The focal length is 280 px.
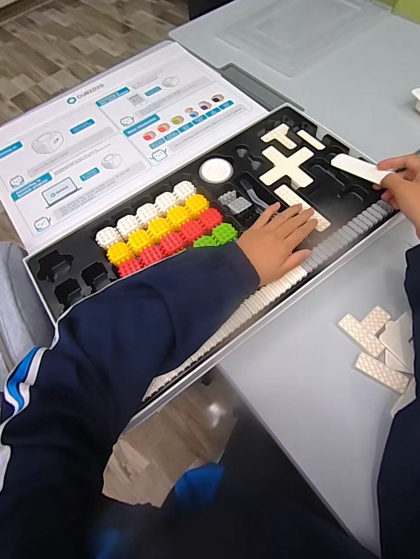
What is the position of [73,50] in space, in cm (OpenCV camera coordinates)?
(-98.1, -164.8, 200.2)

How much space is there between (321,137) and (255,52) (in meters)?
0.39

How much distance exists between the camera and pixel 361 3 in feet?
2.45

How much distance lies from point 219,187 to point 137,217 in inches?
5.72

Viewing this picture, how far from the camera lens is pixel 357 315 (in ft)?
1.32

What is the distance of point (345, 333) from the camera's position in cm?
39.4

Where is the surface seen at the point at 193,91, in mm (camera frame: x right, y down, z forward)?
(-37, -431, 636)

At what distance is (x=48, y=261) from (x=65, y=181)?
0.21 meters

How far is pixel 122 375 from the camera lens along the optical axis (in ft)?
0.99

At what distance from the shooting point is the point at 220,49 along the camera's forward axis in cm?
70.7

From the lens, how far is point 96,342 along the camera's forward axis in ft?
1.01

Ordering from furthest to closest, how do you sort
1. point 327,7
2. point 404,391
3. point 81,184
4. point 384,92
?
point 327,7
point 384,92
point 81,184
point 404,391

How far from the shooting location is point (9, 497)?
0.666 feet

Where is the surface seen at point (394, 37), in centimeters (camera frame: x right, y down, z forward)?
(45.3, -59.7, 68.6)

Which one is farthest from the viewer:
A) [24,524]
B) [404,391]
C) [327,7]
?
[327,7]

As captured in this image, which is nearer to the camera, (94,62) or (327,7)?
(327,7)

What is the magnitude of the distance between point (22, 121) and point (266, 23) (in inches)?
26.76

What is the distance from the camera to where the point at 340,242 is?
409 mm

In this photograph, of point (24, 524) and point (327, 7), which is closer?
point (24, 524)

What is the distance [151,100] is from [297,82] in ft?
1.14

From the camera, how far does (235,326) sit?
14.56 inches

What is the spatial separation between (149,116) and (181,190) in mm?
264

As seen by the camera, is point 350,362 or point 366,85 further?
point 366,85
